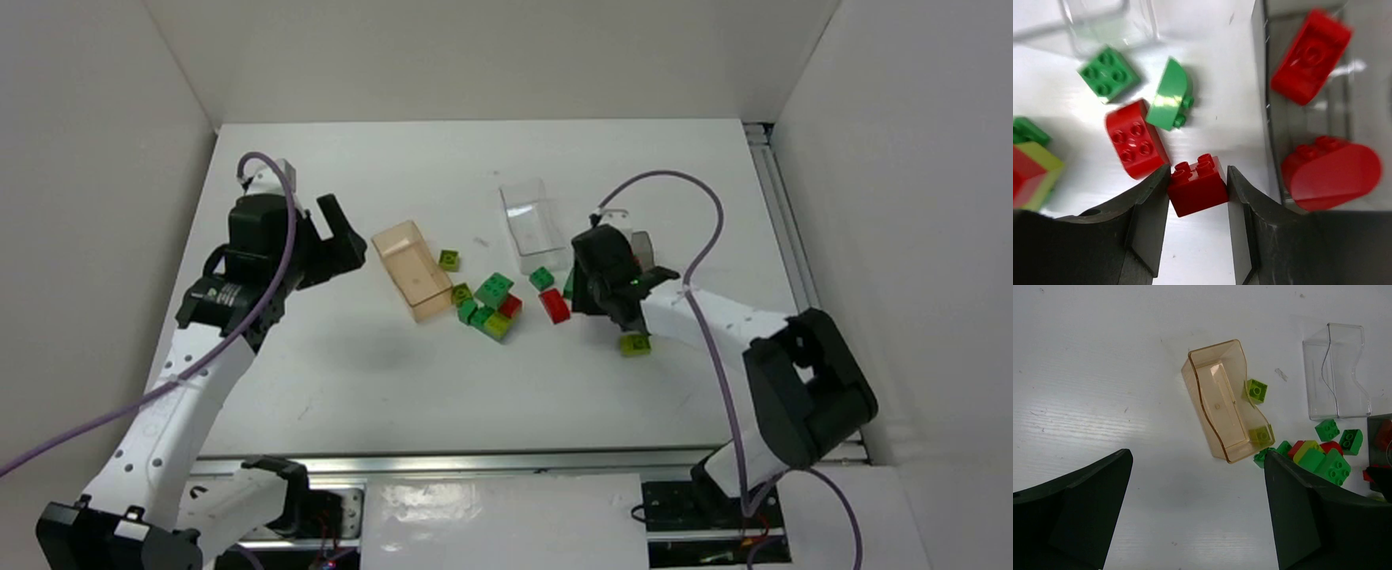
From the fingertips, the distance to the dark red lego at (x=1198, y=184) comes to 2.2 centimeters.
